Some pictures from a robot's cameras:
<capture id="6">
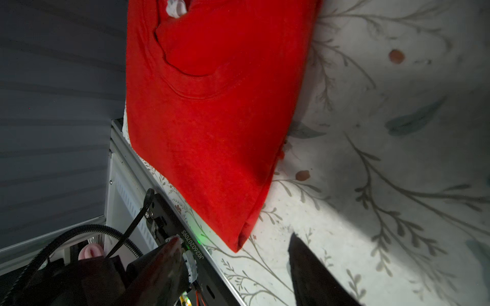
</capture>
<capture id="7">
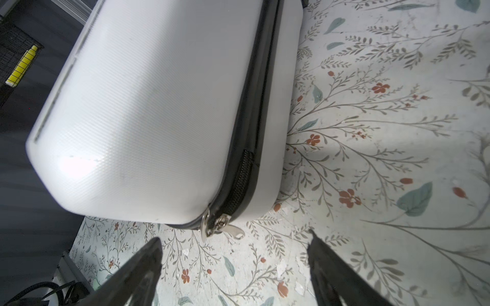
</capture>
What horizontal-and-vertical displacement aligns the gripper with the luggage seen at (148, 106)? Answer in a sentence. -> You point straight at the luggage seen at (148, 106) after moving 1.7 inches to the left and 2.6 inches up.
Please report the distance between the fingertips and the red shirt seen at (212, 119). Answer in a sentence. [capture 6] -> The gap from the gripper tips to the red shirt seen at (212, 119) is around 4.0 inches.
